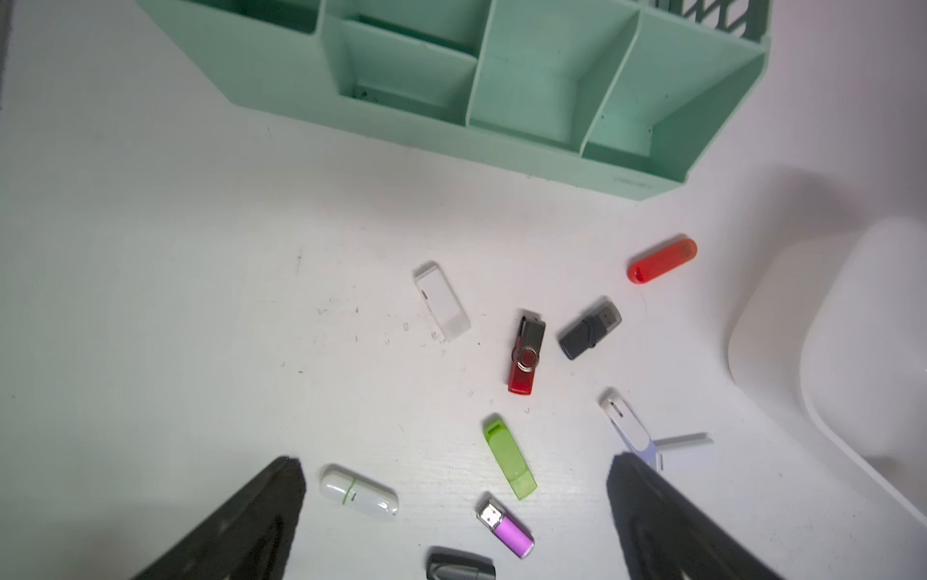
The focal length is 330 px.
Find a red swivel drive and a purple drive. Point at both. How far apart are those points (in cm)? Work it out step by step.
Red swivel drive: at (677, 252), depth ≈ 26.8 cm
Purple drive: at (490, 512), depth ≈ 24.5 cm
Gap in the image plane ≈ 24.3 cm
Depth gap = 26.8 − 24.5 = 2.3 cm
Straight-line distance = √(gap in the image plane² + depth gap²) = √(24.3² + 2.3²) = 24.4 cm
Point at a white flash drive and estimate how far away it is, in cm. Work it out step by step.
Pixel: (343, 488)
Opposite edges: (321, 478), (397, 511)
Apparent span = √((397 − 321)² + (511 − 478)²) = 83 px
Real span ≈ 5.8 cm
Distance = focal length × real span ÷ apparent span = 330 × 5.8 ÷ 83 = 23.1 cm
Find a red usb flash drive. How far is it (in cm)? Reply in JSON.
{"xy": [526, 353], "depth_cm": 24.5}
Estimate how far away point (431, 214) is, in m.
0.24
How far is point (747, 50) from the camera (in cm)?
18.7
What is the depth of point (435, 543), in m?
0.24
